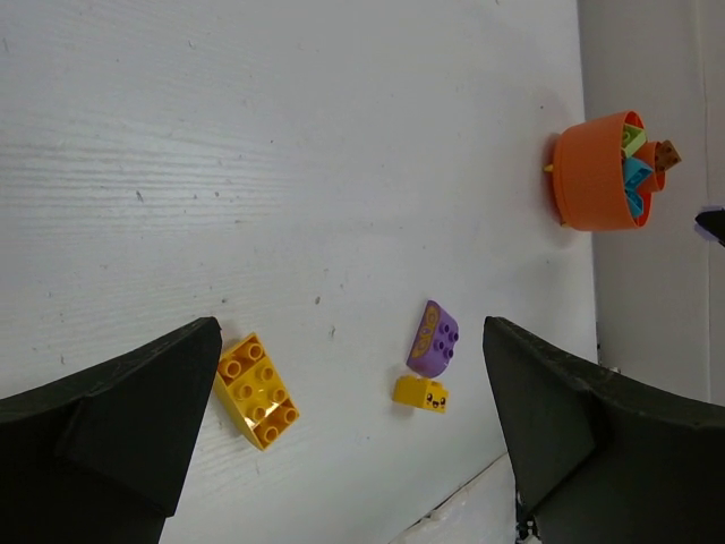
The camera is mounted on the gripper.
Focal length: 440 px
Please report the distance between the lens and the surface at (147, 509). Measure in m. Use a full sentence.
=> Looking through the camera, the surface at (147, 509) is about 0.102 m away.
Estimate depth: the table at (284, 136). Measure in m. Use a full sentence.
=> The depth of the table at (284, 136) is 0.295 m.
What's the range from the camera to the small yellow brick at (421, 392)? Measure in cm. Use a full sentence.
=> The distance from the camera to the small yellow brick at (421, 392) is 35.1 cm.
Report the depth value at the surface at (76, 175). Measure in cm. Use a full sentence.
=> The z-distance from the camera to the surface at (76, 175) is 21.0 cm.
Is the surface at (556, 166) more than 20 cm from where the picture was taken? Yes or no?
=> yes
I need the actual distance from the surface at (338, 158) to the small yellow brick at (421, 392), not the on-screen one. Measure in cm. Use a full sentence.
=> In the real scene, the surface at (338, 158) and the small yellow brick at (421, 392) are separated by 19.2 cm, point to point.
